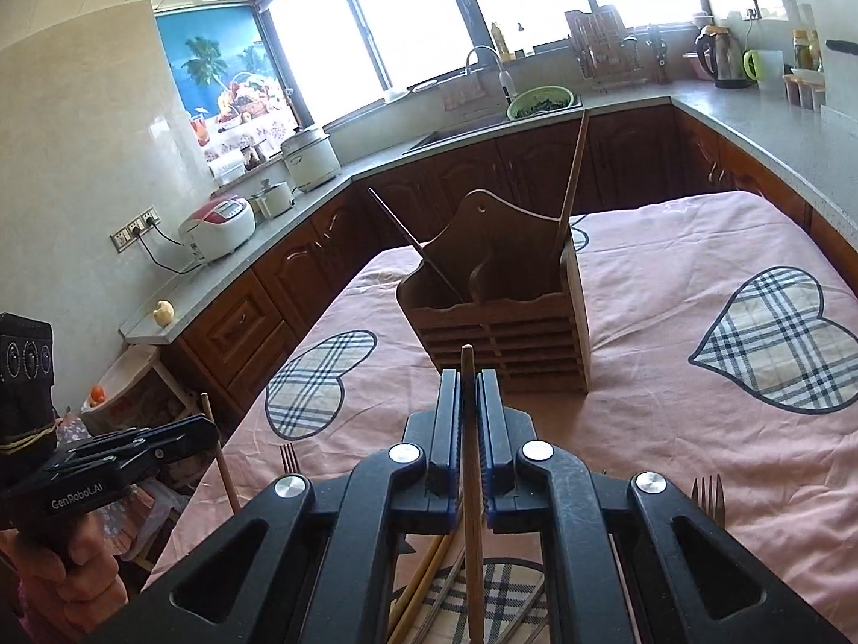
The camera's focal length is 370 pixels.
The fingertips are 18.6 cm off the tabletop.
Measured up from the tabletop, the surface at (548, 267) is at 10.7 cm.
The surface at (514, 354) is 5.5 cm above the tabletop.
